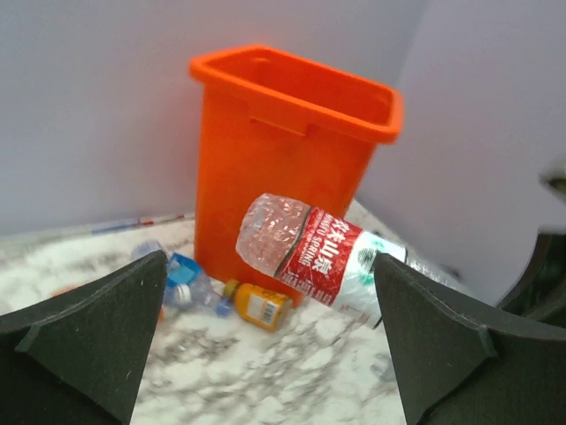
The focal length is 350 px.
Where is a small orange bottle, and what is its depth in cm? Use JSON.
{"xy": [260, 305], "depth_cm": 57.6}
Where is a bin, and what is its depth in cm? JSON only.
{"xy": [295, 126], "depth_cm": 44.6}
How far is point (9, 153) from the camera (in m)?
0.552
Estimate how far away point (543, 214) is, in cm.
69.6
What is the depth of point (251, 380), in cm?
51.8
